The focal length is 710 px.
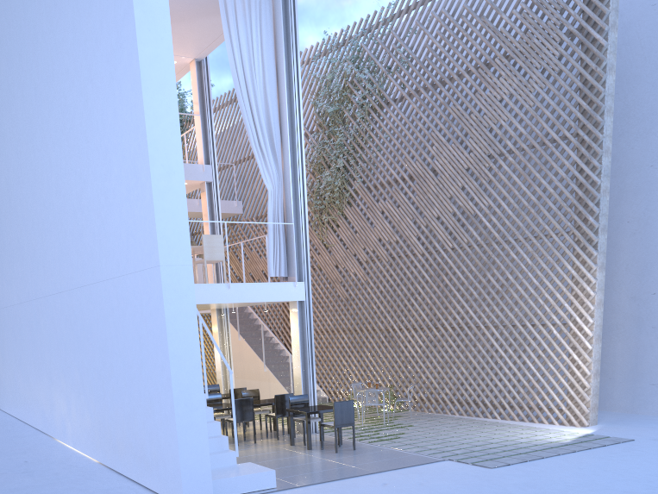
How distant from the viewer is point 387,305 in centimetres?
839

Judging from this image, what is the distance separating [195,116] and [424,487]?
5486 mm

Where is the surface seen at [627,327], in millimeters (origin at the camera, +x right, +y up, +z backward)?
(2940, -764, -7206)

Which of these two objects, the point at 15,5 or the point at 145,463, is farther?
the point at 15,5

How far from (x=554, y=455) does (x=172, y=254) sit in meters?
3.06

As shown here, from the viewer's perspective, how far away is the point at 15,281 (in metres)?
8.00

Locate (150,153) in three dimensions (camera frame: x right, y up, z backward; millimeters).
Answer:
(-948, 459, -4178)

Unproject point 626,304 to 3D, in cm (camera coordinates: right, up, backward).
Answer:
(292, -55, -725)

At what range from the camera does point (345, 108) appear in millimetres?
9164

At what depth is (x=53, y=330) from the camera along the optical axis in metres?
6.62

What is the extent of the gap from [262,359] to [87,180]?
15.5 feet

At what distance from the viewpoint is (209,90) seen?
337 inches

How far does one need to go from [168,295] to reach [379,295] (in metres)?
4.63

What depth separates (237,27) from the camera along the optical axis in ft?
22.5

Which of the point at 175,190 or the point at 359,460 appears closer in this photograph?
the point at 175,190

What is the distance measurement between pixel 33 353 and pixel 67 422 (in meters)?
1.39

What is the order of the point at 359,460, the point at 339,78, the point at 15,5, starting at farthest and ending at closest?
the point at 339,78 > the point at 15,5 > the point at 359,460

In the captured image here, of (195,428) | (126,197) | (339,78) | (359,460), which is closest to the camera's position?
(195,428)

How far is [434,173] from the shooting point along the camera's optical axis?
320 inches

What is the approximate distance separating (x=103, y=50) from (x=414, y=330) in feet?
14.6

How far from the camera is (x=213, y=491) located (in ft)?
13.6

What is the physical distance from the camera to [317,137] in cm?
948

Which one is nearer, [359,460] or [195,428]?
[195,428]
